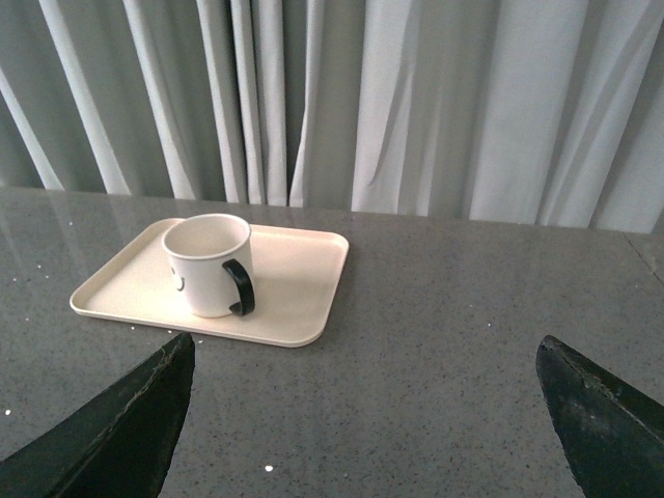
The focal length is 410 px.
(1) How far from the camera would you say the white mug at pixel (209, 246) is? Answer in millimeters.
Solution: About 495 mm
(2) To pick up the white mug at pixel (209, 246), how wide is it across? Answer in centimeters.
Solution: About 8.2 cm
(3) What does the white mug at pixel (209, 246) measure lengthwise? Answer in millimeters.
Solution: About 120 mm
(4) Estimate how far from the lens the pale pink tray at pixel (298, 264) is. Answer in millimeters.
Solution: About 560 mm
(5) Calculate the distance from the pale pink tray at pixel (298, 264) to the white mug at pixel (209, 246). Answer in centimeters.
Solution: About 12.3 cm
